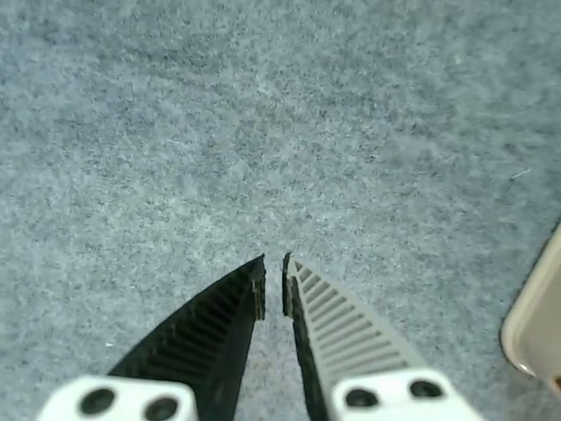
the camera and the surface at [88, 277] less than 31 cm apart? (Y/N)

Y

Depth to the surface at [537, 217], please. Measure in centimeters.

roughly 14.5 cm

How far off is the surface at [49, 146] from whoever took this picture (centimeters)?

roughly 15.1 cm

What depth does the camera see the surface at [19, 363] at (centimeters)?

roughly 17.5 cm

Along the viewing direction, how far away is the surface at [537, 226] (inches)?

roughly 5.7 in

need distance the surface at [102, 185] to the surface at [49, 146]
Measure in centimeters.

roughly 2.4 cm

